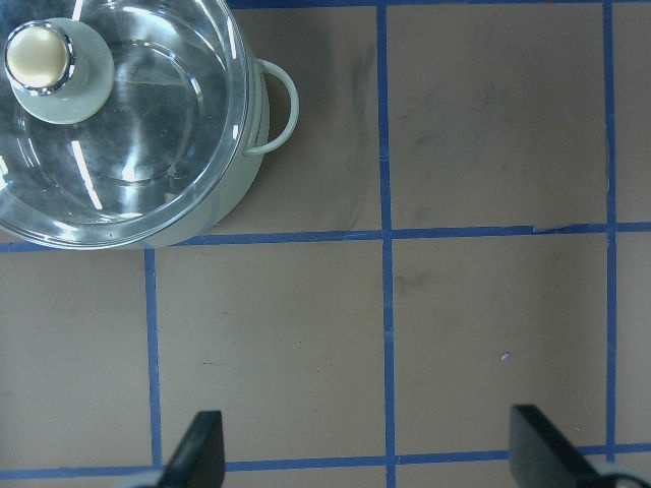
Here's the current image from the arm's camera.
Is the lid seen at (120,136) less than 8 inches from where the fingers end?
No.
